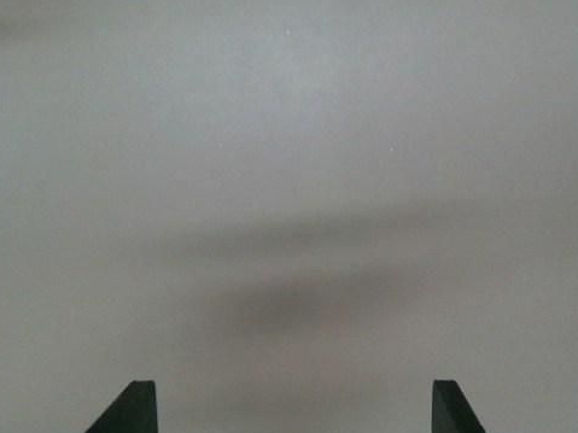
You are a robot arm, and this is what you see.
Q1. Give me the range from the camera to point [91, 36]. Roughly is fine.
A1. Looks like 51 centimeters.

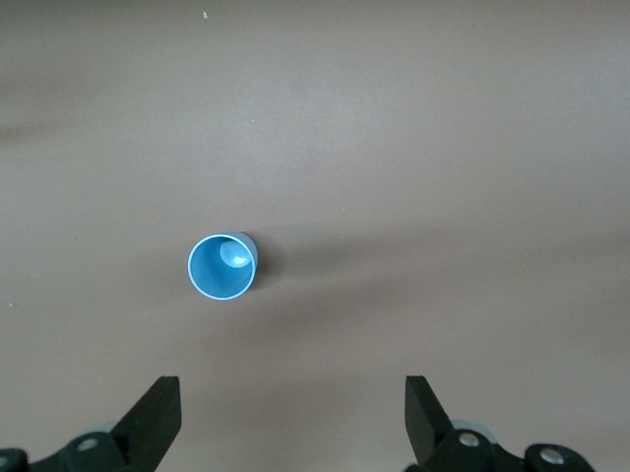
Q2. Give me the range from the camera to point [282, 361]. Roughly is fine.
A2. Looks like 58 centimeters.

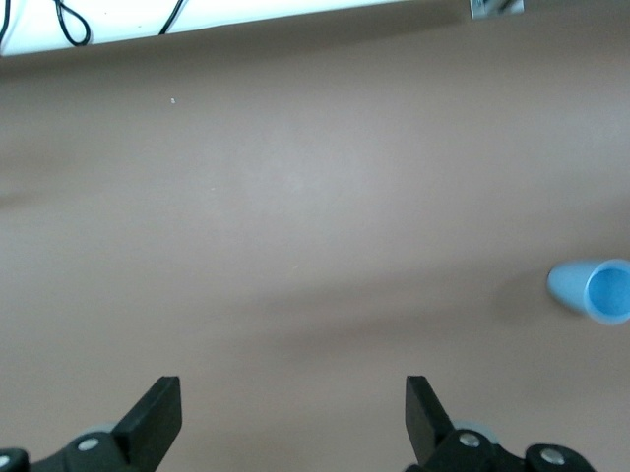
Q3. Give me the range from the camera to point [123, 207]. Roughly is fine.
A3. Looks like 58 centimeters.

